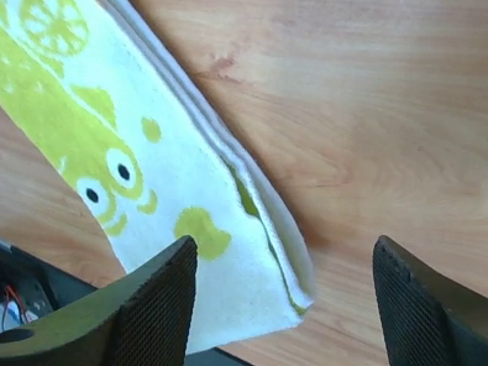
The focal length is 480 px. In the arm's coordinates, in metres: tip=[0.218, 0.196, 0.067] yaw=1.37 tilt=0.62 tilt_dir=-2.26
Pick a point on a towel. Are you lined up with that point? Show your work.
Towel: at (20, 3)
Spot straight below the gripper: (361, 171)
Offset right in the picture: about -0.164 m
Offset up in the picture: about 0.050 m
Picture right, in the arm's axes = (cos(yaw), sin(yaw)) = (cos(1.37), sin(1.37)) = (0.199, 0.980)
Picture up, in the arm's axes = (-sin(yaw), cos(yaw)) = (-0.980, 0.199)
Move = offset right * picture right + offset up * picture up = -0.164 * (0.199, 0.980) + 0.050 * (-0.980, 0.199) = (-0.082, -0.151) m
New position = tip + move = (0.218, 0.196) + (-0.082, -0.151) = (0.136, 0.045) m
Length of the move = sqrt((-0.082)^2 + (-0.151)^2) = 0.172 m
Lined up (within 0.02 m)? 0.172 >= 0.02, so no
